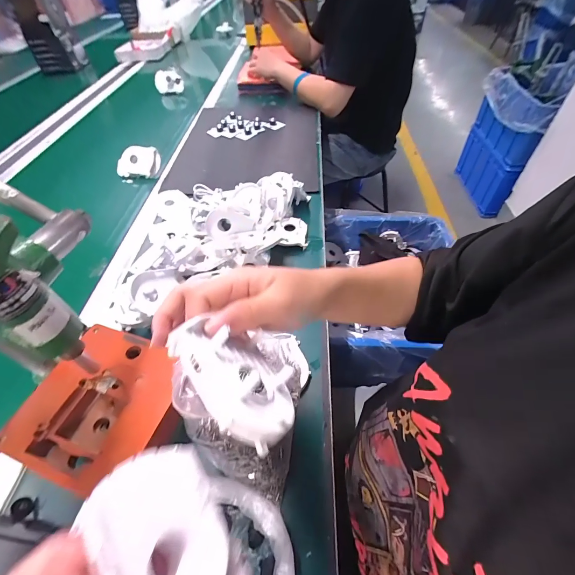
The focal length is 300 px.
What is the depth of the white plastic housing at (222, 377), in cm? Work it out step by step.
Edges: (168, 337), (293, 425)
Real size ~ 9.2 cm
Size in the image = sqrt((293 - 168)**2 + (425 - 337)**2) = 153 px
Depth = focal length * real size / size in the image = 300 * 9.2 / 153 = 18.0 cm
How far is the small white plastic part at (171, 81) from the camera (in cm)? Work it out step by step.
Edges: (154, 82), (184, 82)
Real size ~ 10.7 cm
Size in the image = 184 - 154 = 30 px
Depth = focal length * real size / size in the image = 300 * 10.7 / 30 = 107.0 cm
